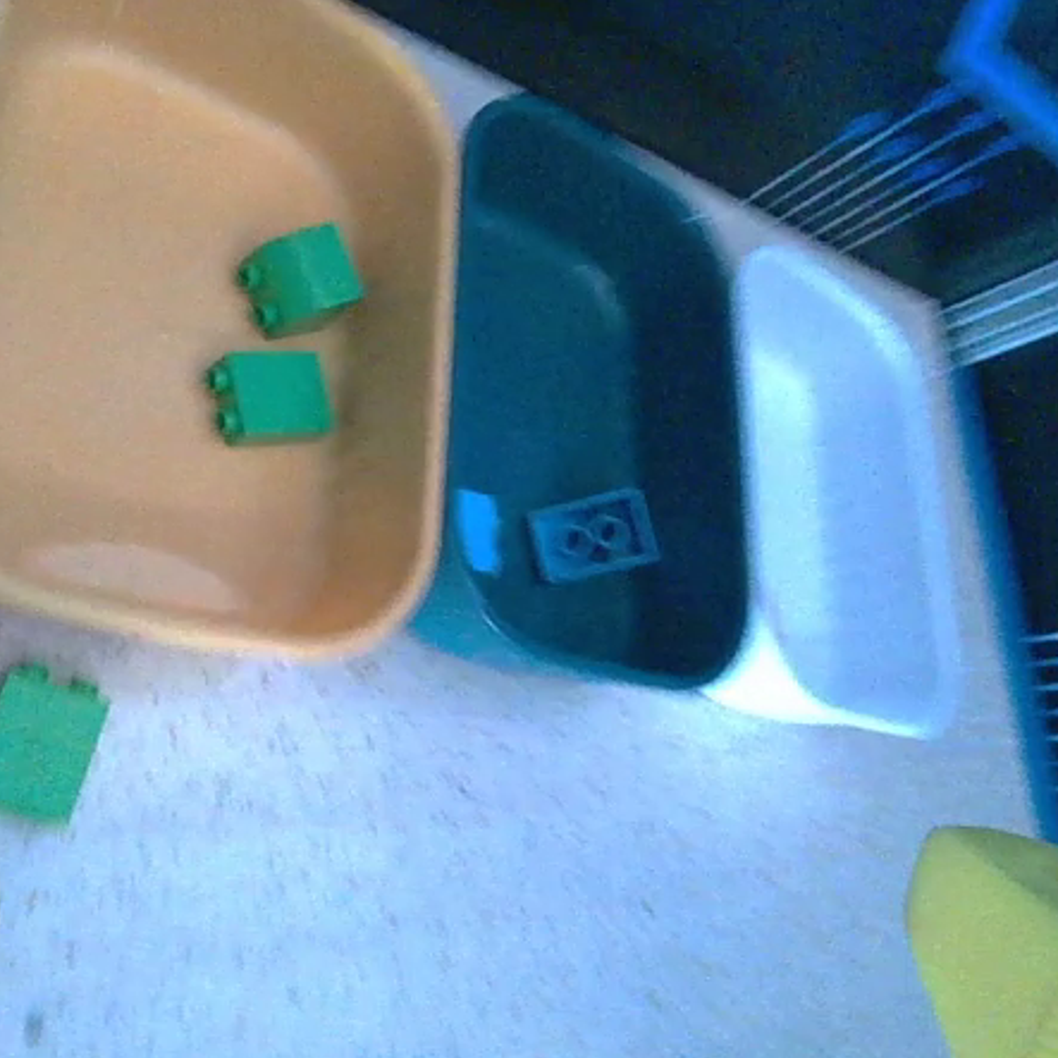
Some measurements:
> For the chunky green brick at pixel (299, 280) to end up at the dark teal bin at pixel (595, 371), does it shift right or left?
right
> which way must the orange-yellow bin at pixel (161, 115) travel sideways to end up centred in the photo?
right
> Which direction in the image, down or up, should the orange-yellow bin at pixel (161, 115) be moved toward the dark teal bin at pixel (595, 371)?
down
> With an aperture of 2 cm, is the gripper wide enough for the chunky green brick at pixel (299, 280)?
no
